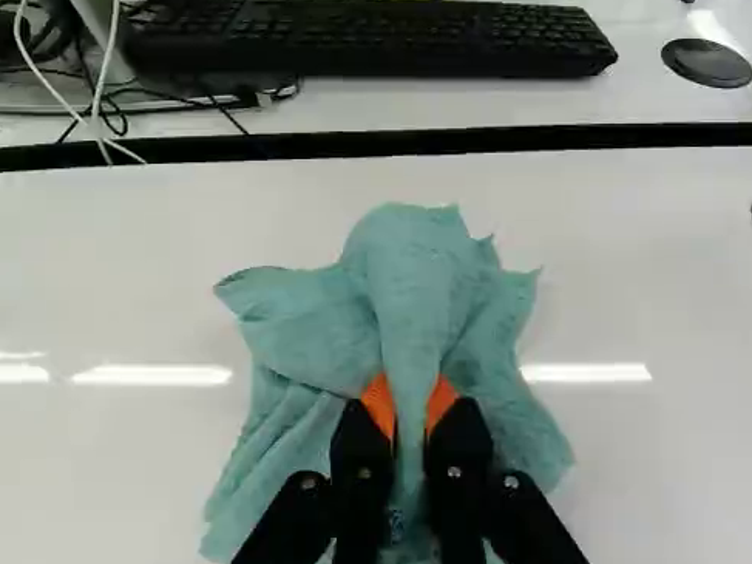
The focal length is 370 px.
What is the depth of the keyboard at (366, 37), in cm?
33.8
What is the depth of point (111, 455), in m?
0.198
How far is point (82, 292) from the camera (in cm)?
24.6
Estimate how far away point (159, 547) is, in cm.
17.7
